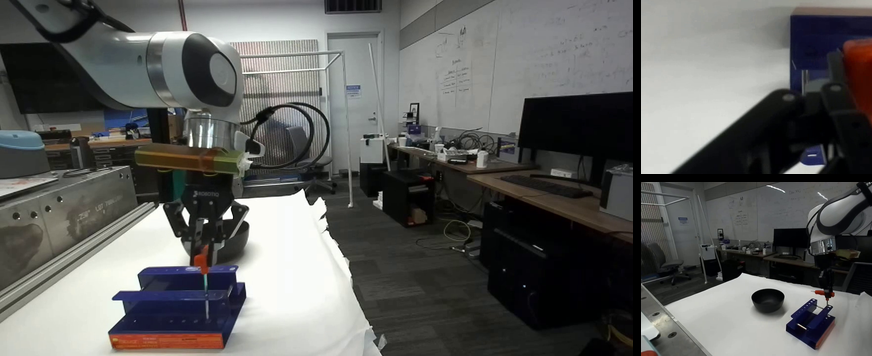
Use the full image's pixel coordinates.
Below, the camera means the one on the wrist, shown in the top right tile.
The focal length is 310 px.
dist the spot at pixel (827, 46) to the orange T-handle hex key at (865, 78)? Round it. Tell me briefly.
The distance is about 8 centimeters.
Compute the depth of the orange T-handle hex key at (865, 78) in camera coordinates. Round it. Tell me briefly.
Roughly 15 centimeters.
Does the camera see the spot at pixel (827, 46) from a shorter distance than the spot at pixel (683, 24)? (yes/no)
Yes
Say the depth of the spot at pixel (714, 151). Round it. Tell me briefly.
That's 10 centimeters.
